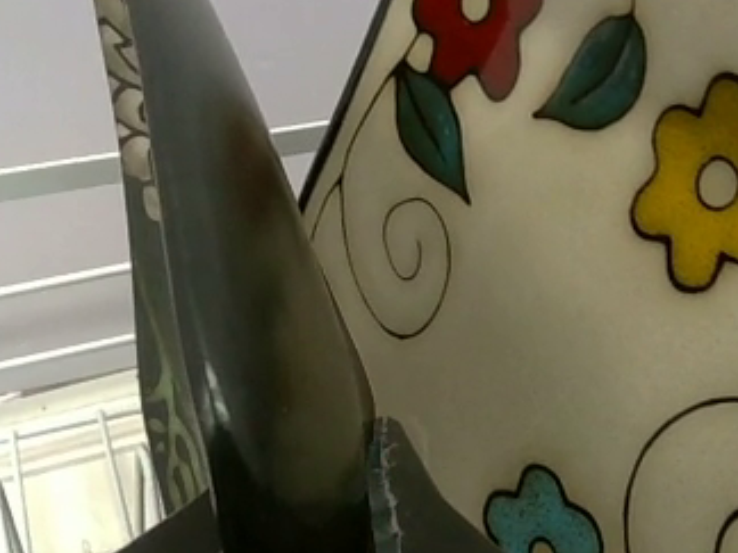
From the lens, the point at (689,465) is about 147 mm away.
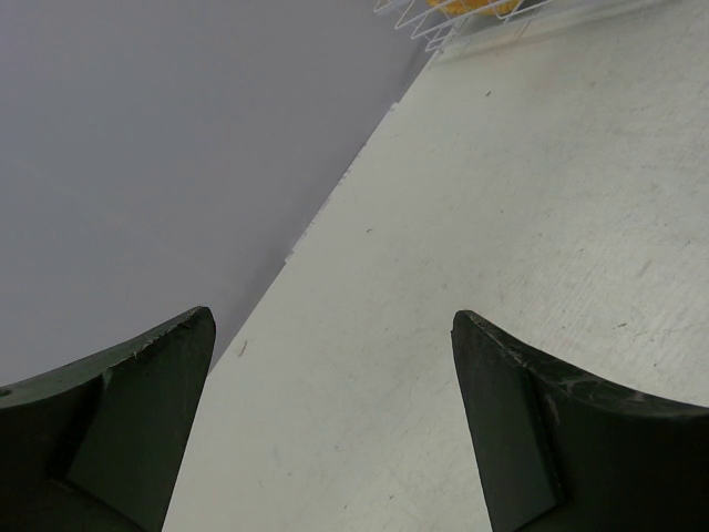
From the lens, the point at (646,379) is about 223 mm away.
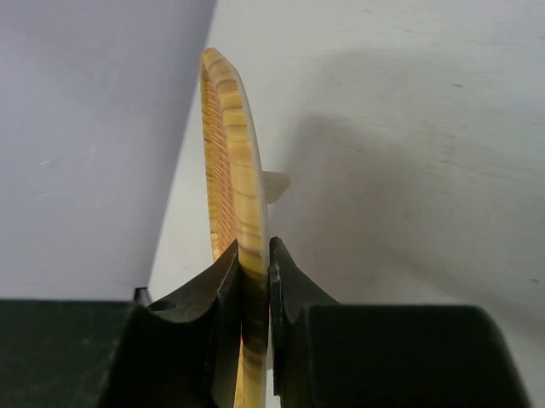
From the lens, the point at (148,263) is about 727 mm away.
